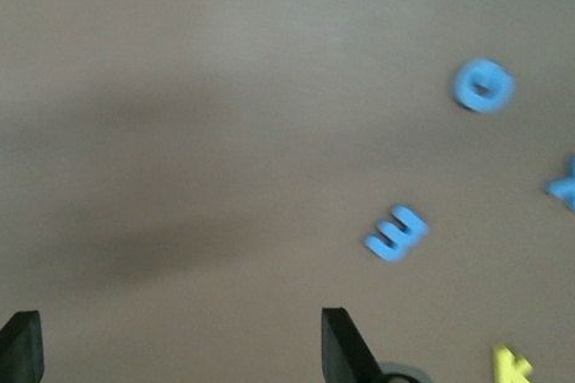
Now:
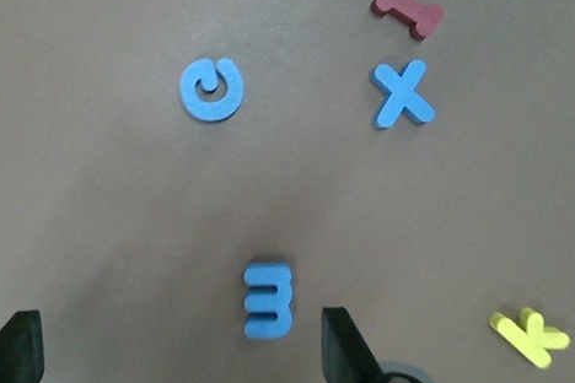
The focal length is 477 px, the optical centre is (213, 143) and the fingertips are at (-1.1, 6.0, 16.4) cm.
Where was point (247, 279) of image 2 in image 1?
[395, 211]
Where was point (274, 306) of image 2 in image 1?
[398, 239]
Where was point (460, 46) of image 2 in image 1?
out of view
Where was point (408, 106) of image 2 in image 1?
out of view
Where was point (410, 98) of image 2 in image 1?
out of view
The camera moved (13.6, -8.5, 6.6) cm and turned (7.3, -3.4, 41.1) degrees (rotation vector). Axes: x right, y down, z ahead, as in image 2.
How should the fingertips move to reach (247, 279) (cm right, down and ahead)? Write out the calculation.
Match in image 1: (395, 211)
Lens distortion: small
With the camera's turn undone = (395, 211) rotated by (-7.3, 3.4, -41.1) degrees = (449, 119)
Disparity in x = 449 - 247 = 202 px
Pixels from centre = 449 - 213 = 236 px
Depth = (focal length * move right - pixels from centre * move ahead) / disparity = (477 * 13.6 - 236 * 6.6) / 202 = (6487.2 - 1557.6) / 202 = 4929.6 / 202 = 24.4 cm
Right of the camera = (x - centre x) * depth / focal length = (247 - 213) * 24.4 / 477 = 1.7 cm
Down from the camera = (y - centre y) * depth / focal length = (279 - 143) * 24.4 / 477 = 7.0 cm
Offset = (right, down, depth) - fingertips = (1.7, 7.0, 24.4) - (-1.1, 6.0, 16.4) = (2.8, 1.0, 8.0) cm
Is that point where the fingertips would close? no
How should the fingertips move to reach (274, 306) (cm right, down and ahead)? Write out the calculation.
Match in image 1: (398, 239)
Lens distortion: small
With the camera's turn undone = (398, 239) rotated by (-7.3, 3.4, -41.1) degrees = (472, 138)
Disparity in x = 472 - 274 = 198 px
Pixels from centre = 472 - 213 = 259 px
Depth = (focal length * move right - pixels from centre * move ahead) / disparity = (477 * 13.6 - 259 * 6.6) / 198 = (6487.2 - 1709.4) / 198 = 4777.8 / 198 = 24.1 cm
Right of the camera = (x - centre x) * depth / focal length = (274 - 213) * 24.1 / 477 = 3.1 cm
Down from the camera = (y - centre y) * depth / focal length = (306 - 143) * 24.1 / 477 = 8.2 cm
Offset = (right, down, depth) - fingertips = (3.1, 8.2, 24.1) - (-1.1, 6.0, 16.4) = (4.2, 2.2, 7.7) cm
Is that point where the fingertips would close? no
